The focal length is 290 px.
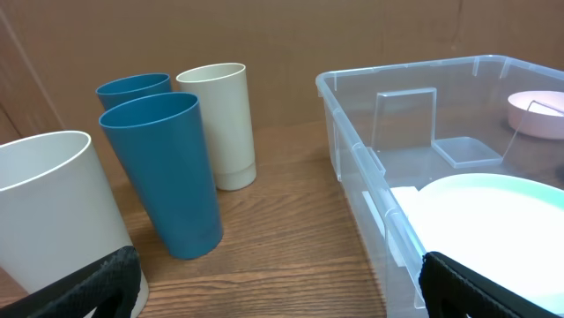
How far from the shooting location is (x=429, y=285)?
9.1cm

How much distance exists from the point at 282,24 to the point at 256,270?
42.8cm

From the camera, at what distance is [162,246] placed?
34.2cm

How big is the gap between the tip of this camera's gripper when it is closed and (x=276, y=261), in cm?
22.4

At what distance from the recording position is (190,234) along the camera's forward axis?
0.302 m

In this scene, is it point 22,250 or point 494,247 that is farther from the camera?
point 494,247

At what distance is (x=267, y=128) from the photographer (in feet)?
2.014

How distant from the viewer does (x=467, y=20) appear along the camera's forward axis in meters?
0.539

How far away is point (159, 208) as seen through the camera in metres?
0.279

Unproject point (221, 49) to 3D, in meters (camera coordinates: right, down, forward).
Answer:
(-0.116, -0.208, 0.541)

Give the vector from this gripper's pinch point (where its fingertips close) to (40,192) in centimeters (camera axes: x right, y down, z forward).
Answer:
(-14.7, -1.4, 7.8)

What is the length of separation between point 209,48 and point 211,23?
43 millimetres

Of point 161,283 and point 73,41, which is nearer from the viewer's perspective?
point 161,283

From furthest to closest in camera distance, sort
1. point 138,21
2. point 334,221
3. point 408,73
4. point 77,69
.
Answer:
point 77,69 > point 138,21 > point 408,73 > point 334,221

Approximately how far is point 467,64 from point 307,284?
38.7 cm

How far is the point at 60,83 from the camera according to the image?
0.556 m

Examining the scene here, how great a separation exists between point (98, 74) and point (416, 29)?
2.029ft

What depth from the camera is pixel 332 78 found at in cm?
41.7

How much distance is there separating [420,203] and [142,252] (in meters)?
0.321

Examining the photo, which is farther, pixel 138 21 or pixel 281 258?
pixel 138 21

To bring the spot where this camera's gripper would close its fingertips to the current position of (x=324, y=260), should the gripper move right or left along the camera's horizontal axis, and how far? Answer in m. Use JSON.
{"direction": "right", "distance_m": 0.045}

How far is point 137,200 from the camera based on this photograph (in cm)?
43.2

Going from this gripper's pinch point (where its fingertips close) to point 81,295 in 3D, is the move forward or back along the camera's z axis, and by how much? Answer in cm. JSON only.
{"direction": "back", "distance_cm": 2.7}

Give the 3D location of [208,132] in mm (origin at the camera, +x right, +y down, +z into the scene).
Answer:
(-96, -35, 370)

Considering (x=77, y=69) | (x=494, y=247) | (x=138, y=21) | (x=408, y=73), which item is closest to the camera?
(x=494, y=247)

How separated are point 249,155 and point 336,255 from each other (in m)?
0.187

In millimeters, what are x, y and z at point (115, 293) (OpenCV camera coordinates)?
(-48, 38, 81)
